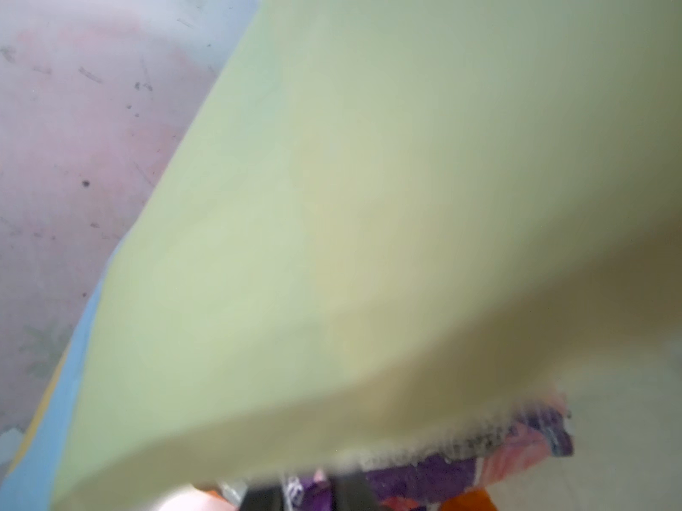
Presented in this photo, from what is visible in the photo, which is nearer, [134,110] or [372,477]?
[372,477]

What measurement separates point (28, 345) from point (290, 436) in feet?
0.37

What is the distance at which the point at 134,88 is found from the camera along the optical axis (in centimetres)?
16.0

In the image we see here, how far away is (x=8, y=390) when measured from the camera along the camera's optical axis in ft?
0.29

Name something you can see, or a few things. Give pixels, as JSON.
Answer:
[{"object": "orange packet", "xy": [470, 499]}, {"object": "purple packet", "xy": [429, 478]}]

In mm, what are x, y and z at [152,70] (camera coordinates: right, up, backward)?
(-116, 106, -171)

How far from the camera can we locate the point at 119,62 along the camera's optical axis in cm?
15.8

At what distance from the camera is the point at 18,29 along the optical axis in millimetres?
129

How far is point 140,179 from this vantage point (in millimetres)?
147

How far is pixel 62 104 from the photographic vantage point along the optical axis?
132mm

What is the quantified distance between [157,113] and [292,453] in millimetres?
186

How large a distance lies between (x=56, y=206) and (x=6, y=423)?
85mm

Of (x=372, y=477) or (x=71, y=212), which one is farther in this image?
(x=71, y=212)

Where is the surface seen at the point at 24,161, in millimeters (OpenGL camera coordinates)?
(-141, 40, -114)

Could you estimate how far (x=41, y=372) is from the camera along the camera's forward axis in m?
0.10

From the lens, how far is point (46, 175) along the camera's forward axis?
0.12 meters

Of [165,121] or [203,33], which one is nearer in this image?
[165,121]

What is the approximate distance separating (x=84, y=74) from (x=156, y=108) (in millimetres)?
34
